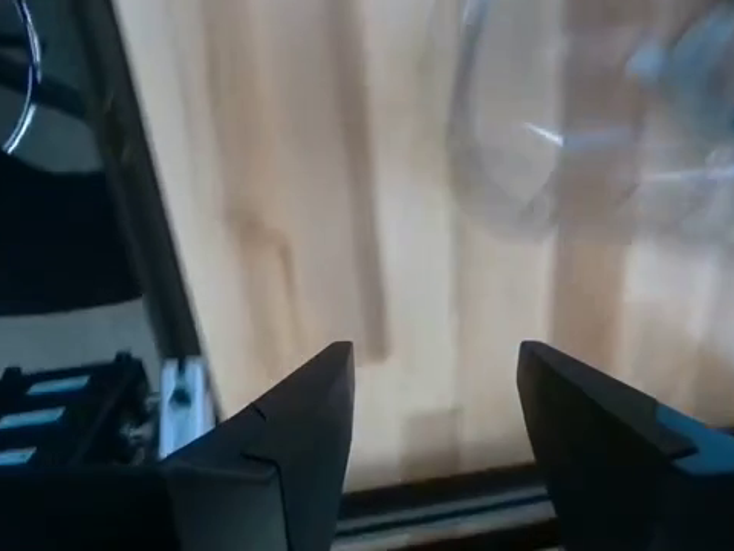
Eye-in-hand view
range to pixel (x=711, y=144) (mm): 240
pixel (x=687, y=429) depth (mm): 64
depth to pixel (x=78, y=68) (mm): 207
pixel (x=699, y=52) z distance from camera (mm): 222
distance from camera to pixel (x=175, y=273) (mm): 243
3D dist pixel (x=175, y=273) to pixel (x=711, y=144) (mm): 274
